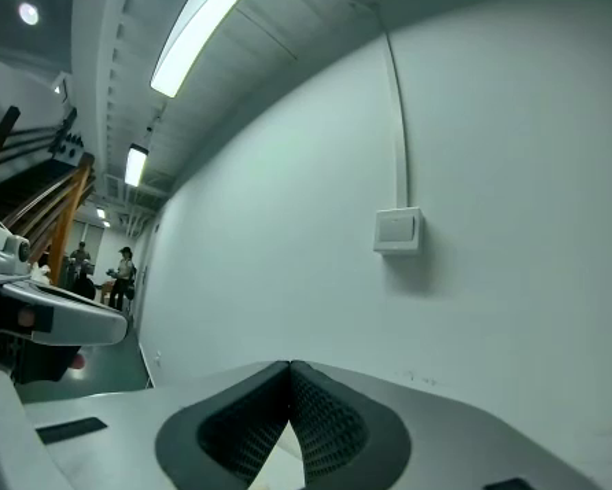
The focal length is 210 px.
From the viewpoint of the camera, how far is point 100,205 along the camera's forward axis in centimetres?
329.4

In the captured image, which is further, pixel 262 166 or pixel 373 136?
pixel 262 166

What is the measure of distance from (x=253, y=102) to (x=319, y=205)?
46.94 inches

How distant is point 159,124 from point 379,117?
2258mm

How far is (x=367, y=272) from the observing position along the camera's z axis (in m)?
0.44

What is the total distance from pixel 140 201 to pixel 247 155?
3.64 metres

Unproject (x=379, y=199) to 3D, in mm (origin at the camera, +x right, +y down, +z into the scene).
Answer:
(169, -105, 471)

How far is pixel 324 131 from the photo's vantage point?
67.1 centimetres

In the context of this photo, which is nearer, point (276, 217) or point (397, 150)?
point (397, 150)

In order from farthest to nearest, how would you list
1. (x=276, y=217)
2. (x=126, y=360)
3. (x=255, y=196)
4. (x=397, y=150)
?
(x=126, y=360) → (x=255, y=196) → (x=276, y=217) → (x=397, y=150)

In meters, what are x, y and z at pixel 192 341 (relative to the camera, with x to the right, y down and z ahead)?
(-0.612, 0.517, 0.964)

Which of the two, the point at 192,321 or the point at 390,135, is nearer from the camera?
the point at 390,135

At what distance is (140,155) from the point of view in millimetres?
1713

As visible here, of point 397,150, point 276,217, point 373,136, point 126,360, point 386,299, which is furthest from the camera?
point 126,360

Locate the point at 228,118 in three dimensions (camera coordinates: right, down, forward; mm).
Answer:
(-653, -1114, 1618)

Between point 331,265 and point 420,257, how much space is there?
20.8cm

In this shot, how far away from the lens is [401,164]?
1.471 feet

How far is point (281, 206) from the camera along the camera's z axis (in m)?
0.72

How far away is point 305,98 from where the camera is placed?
82.4 cm

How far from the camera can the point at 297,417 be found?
0.09 metres

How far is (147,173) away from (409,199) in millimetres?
3633

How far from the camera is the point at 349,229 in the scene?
0.51 meters

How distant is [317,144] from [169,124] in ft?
6.48
